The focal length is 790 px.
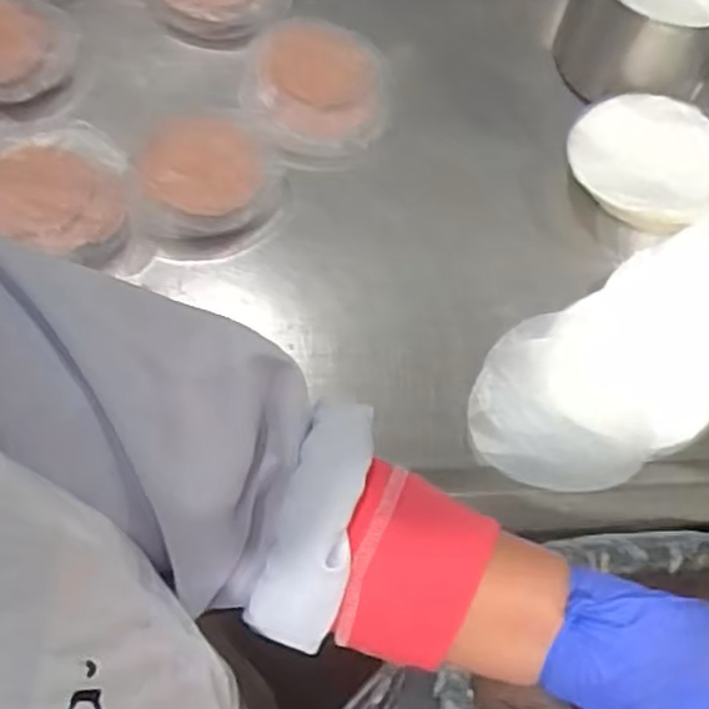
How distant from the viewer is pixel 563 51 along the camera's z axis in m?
0.690

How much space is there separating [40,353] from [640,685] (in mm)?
258

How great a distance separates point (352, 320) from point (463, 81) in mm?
267

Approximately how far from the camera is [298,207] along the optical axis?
64.5 cm

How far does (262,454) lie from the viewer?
0.363 meters

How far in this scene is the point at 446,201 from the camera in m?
0.659

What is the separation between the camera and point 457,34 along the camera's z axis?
729 millimetres

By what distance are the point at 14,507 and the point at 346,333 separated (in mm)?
375

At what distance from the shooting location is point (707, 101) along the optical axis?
2.493ft

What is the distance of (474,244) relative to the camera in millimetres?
637

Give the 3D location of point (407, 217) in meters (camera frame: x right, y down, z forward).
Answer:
(0.044, -0.113, 0.649)

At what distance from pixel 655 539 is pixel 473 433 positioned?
0.465 ft

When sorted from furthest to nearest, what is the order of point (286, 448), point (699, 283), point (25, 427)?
point (699, 283)
point (286, 448)
point (25, 427)

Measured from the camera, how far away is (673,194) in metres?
0.618

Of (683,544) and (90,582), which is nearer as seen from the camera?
(90,582)

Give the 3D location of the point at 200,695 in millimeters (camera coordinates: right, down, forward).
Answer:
(-58, 129, 305)

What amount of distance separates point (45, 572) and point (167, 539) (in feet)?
0.215

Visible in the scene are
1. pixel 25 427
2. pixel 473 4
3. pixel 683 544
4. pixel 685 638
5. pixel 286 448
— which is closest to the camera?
pixel 25 427

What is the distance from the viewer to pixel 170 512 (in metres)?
0.309

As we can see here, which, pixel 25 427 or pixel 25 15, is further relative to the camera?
pixel 25 15

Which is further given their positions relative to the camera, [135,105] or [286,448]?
[135,105]

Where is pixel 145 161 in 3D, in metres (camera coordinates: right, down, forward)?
(-0.168, -0.155, 0.627)

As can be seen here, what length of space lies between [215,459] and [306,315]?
27.9cm
